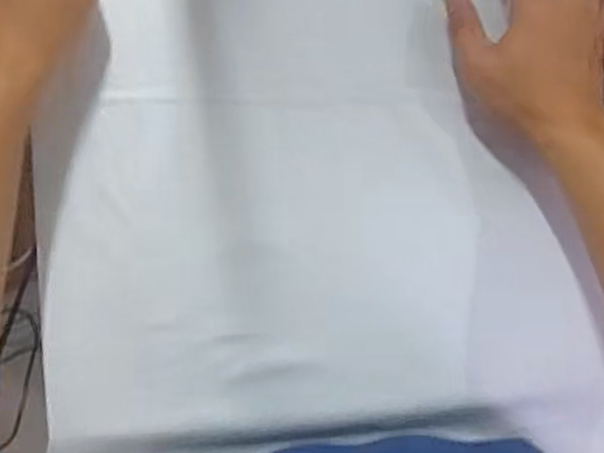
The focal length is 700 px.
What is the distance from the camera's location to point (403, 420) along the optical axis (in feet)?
1.682

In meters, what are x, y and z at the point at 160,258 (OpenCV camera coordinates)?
(-0.097, 0.020, 0.496)

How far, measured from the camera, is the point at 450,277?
511mm

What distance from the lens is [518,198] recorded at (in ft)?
1.669

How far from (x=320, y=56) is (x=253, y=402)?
0.250 m

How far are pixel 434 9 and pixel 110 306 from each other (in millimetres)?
316

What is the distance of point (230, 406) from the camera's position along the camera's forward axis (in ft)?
1.653

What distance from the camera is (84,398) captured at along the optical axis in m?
0.484

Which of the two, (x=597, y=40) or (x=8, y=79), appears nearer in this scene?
(x=8, y=79)

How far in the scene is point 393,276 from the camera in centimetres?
51.6

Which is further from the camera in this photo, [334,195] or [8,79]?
[334,195]

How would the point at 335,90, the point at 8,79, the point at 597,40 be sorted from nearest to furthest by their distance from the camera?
the point at 8,79 < the point at 597,40 < the point at 335,90

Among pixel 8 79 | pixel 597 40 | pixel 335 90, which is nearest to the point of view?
pixel 8 79

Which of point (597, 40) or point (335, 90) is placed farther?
point (335, 90)

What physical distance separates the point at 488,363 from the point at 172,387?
0.220 meters

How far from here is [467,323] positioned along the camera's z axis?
1.672 ft

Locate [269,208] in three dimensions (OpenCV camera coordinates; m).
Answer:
(-0.023, -0.015, 0.509)

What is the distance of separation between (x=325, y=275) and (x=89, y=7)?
248 mm

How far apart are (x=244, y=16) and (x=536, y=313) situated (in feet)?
0.987

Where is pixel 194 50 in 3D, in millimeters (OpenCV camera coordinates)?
(-78, -129, 503)

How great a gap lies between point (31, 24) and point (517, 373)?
401 mm

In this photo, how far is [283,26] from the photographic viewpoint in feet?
1.665

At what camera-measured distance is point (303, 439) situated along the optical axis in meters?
0.513
